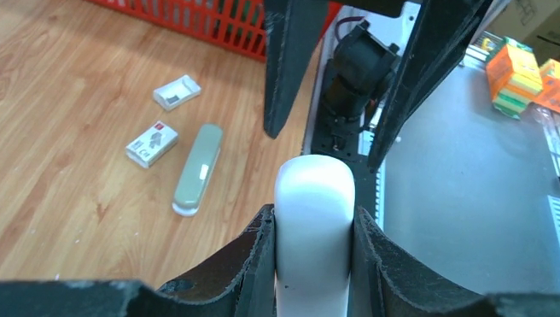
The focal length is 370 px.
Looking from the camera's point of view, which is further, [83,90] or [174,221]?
[83,90]

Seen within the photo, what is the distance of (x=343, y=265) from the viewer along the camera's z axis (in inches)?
5.13

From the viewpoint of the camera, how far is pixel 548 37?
2.25m

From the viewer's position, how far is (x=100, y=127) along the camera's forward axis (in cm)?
46.4

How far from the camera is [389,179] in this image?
54.0 cm

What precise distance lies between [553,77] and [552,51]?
219.6 centimetres

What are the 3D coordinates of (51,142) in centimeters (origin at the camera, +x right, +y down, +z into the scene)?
(-25.4, -1.8, 43.9)

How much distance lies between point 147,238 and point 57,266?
82mm

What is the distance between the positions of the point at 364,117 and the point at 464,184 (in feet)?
0.66

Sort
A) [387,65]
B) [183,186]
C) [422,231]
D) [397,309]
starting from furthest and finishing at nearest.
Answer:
[422,231]
[387,65]
[183,186]
[397,309]

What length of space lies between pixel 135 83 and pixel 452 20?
466 mm

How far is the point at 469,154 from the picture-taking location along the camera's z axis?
622 millimetres

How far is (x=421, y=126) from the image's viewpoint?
622mm

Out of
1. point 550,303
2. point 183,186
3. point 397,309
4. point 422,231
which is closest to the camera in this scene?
point 550,303

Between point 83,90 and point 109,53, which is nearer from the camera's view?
point 83,90

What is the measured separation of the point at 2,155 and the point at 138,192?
0.14 metres

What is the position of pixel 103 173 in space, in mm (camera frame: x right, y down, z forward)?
(-197, 18, 436)

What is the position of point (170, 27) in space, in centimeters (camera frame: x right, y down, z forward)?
(-16.0, -19.3, 56.9)

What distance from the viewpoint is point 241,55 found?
59.2 cm

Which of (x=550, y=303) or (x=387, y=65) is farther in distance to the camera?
(x=387, y=65)

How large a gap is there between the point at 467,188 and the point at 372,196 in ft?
0.62

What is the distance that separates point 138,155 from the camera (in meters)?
0.44

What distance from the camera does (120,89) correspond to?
0.50m
